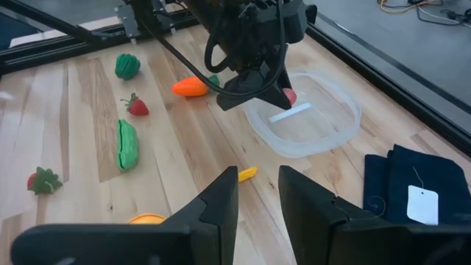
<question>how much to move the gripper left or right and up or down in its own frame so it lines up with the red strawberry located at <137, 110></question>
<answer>It's 19 cm left and 6 cm down in the gripper's frame.</answer>
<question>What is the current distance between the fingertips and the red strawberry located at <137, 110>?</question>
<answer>It measures 39 cm.</answer>
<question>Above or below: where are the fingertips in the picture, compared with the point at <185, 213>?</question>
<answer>The fingertips appear above the point at <185, 213> in the picture.</answer>
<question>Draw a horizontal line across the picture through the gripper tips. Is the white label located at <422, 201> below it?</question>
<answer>Yes.</answer>
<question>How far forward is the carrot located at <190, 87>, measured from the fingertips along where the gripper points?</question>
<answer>I'd say 37 cm.</answer>
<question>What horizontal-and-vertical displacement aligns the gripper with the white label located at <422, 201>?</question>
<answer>Slide 24 cm right and 14 cm down.</answer>
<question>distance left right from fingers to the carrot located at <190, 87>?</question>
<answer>Around 10 cm left.</answer>
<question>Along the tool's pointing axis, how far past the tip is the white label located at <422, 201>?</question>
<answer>Something like 17 cm.</answer>
